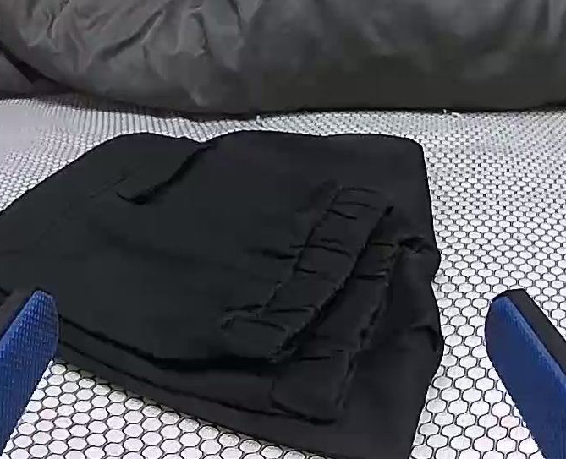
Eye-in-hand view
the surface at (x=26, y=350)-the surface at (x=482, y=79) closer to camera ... The surface at (x=26, y=350).
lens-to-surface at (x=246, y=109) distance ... 64 cm.
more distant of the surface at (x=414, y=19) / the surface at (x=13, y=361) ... The surface at (x=414, y=19).
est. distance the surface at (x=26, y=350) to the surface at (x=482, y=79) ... 58 cm.
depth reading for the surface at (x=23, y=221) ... 36 cm.
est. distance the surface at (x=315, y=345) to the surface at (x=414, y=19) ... 43 cm.
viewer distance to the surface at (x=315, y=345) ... 25 cm.
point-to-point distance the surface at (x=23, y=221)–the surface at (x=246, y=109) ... 35 cm.
